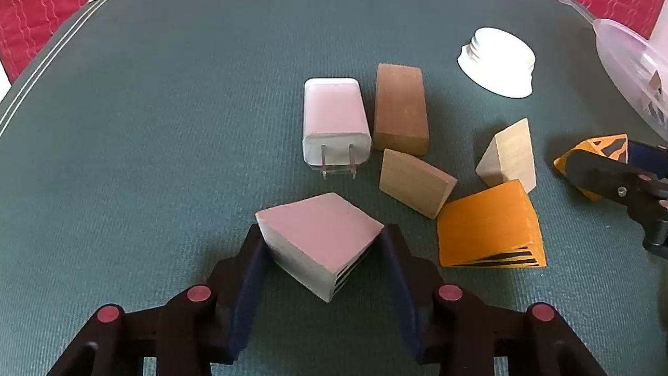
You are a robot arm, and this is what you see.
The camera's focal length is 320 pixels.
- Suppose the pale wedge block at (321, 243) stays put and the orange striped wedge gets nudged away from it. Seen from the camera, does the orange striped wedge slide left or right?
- Right
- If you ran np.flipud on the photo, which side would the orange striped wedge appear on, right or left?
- Right
